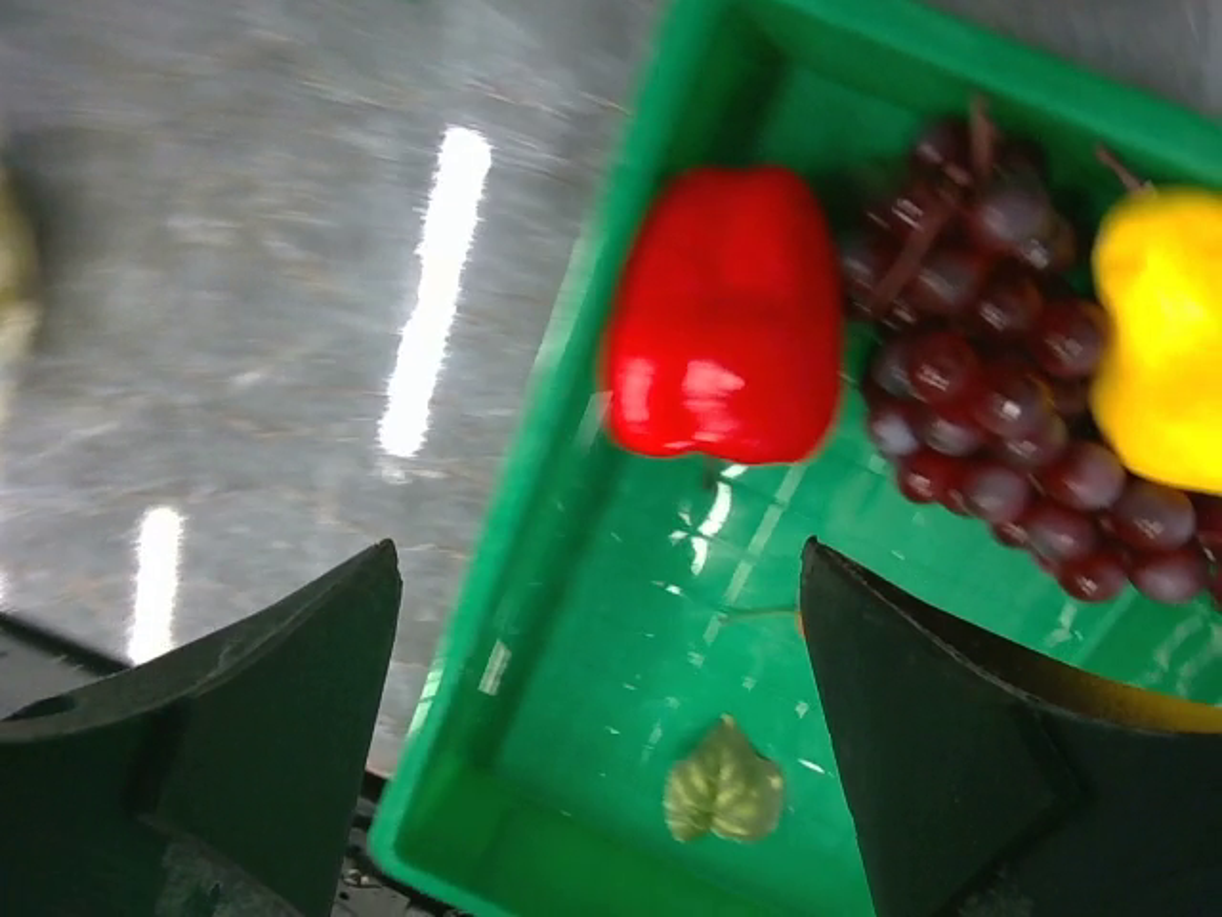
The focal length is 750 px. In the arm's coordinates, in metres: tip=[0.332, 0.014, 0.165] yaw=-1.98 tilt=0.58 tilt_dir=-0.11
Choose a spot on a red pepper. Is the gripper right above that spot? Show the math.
Red pepper: pixel (722, 339)
Spot straight below the gripper: (651, 448)
Gap right in the image ≈ 0.020 m
Gap up in the image ≈ 0.033 m
Image right, in the arm's axes = (cos(yaw), sin(yaw)) = (cos(-1.98), sin(-1.98)) = (-0.398, -0.917)
Image up, in the arm's axes = (-sin(yaw), cos(yaw)) = (0.917, -0.398)
Move = gap right * image right + gap up * image up = 0.020 * (-0.398, -0.917) + 0.033 * (0.917, -0.398) = (0.022, -0.031) m
New position = tip + move = (0.332, 0.014) + (0.022, -0.031) = (0.354, -0.017) m
Distance to move = sqrt(0.022^2 + (-0.031)^2) = 0.038 m
Lined up (within 0.02 m)? 0.038 >= 0.02, so no
